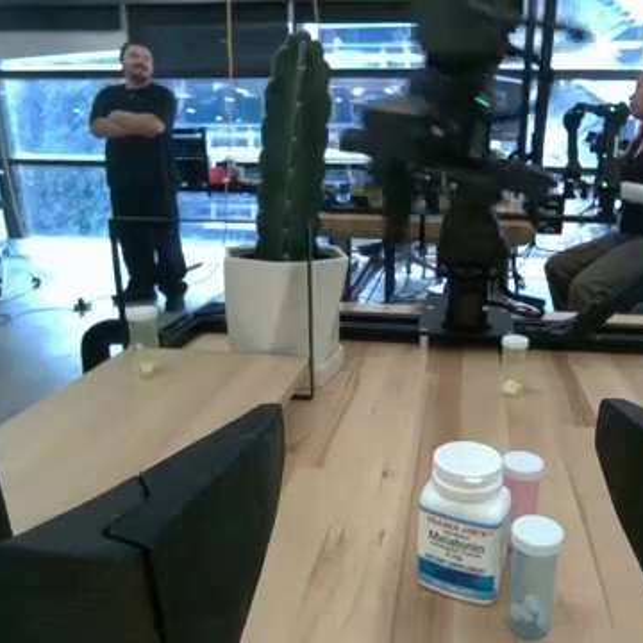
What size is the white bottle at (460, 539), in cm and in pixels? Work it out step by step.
Actual span: about 9.0 cm
Edge pixels: (454, 596), (472, 442)
Span in pixels = sqrt((472 - 454)^2 + (596 - 442)^2) = 155 px
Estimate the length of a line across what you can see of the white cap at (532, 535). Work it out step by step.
Actual span: about 2.6 cm
Edge pixels: (511, 535), (563, 535)
Span in pixels = 563 - 511 = 52 px
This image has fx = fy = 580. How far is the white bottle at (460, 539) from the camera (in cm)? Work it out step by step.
Distance from the camera = focal length * actual span / span in pixels = 580 * 9.0 / 155 = 33.7 cm
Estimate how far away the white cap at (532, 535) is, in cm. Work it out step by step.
Distance from the camera = focal length * actual span / span in pixels = 580 * 2.6 / 52 = 29.0 cm
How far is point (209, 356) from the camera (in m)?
0.592
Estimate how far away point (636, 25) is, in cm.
388.3
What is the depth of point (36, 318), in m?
3.653
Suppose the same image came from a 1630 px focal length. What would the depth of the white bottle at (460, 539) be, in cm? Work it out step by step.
Distance from the camera = focal length * actual span / span in pixels = 1630 * 9.0 / 155 = 94.6 cm
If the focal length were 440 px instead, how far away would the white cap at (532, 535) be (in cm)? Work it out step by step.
Distance from the camera = focal length * actual span / span in pixels = 440 * 2.6 / 52 = 22.0 cm
